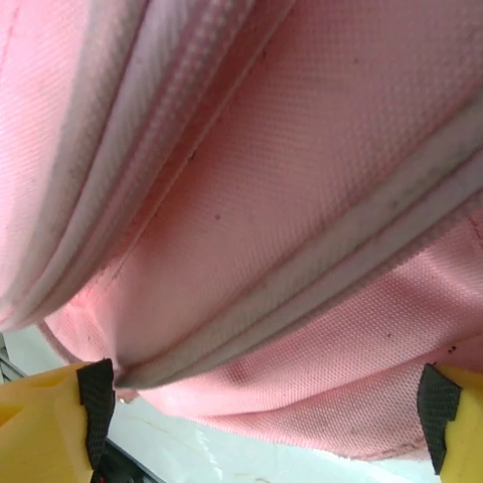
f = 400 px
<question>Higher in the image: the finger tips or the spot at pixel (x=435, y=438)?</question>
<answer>In the image, the finger tips appear higher than the spot at pixel (x=435, y=438).</answer>
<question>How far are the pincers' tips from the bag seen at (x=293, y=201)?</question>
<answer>Close to 46 mm.</answer>
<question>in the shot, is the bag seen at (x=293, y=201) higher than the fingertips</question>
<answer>Yes.</answer>
